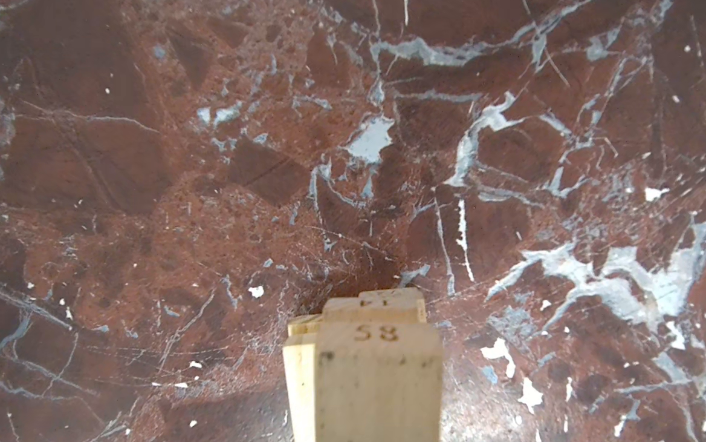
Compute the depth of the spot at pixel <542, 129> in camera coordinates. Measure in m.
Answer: 0.169 m.
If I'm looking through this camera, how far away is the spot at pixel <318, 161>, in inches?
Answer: 7.0 in.
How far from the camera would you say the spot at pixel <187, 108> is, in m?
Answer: 0.180 m.
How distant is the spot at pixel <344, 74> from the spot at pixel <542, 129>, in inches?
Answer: 3.3 in.
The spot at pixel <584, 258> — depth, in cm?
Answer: 16.9 cm.
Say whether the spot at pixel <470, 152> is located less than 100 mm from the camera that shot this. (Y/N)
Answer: N.
